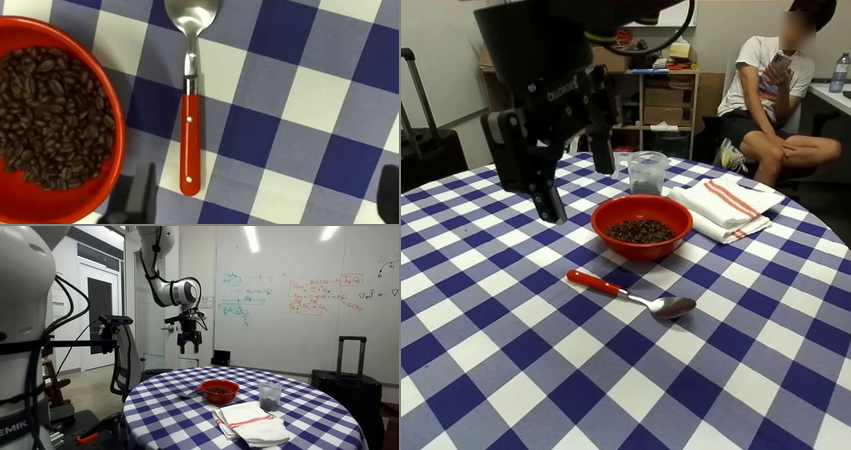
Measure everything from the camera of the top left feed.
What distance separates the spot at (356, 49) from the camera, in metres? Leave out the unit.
0.306
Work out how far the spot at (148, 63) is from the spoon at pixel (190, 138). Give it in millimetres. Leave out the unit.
68
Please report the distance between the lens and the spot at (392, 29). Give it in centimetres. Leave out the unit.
30.1
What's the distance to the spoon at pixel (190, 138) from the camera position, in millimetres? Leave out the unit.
321
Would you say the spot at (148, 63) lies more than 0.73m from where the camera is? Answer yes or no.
No.
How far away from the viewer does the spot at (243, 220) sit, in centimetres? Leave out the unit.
34.3
